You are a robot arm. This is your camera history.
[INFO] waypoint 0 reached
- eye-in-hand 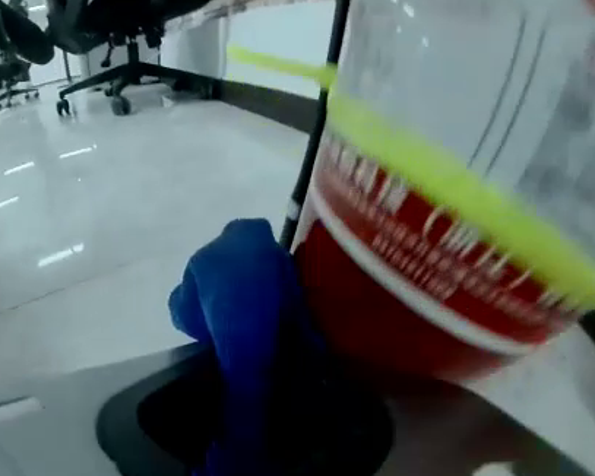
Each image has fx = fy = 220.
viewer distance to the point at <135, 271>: 0.149 metres
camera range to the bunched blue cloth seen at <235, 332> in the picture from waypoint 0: 0.079 metres
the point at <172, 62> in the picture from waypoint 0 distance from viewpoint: 0.884 metres
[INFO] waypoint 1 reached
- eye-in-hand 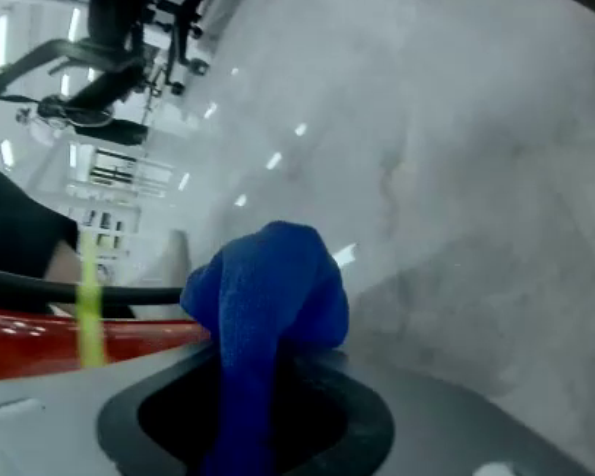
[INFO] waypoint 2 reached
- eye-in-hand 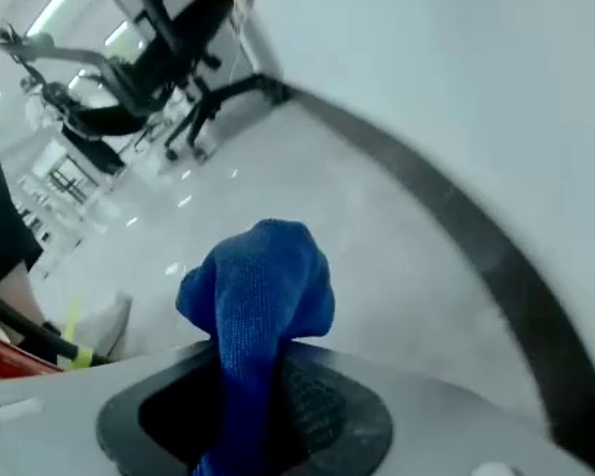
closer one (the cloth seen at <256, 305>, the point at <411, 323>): The cloth seen at <256, 305>
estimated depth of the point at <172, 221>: 0.460 metres
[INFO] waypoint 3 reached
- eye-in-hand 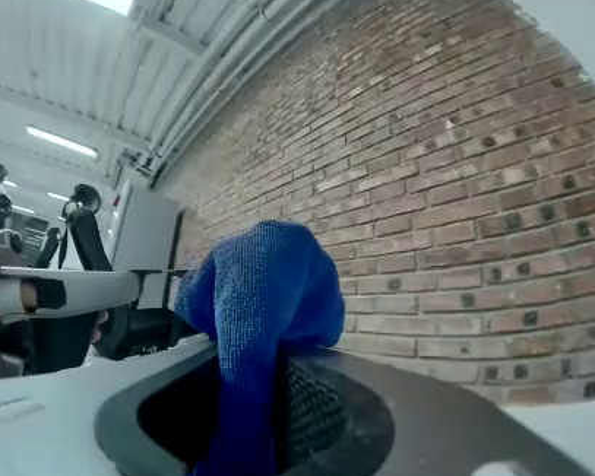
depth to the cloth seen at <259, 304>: 0.088 metres
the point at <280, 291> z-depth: 0.093 metres
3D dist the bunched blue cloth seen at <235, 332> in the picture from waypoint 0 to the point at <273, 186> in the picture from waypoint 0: 0.244 metres
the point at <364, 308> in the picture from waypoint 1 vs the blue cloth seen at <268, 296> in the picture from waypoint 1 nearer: The blue cloth seen at <268, 296> in the picture from waypoint 1
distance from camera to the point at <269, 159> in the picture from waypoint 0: 0.365 metres
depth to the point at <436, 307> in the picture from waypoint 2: 0.188 metres
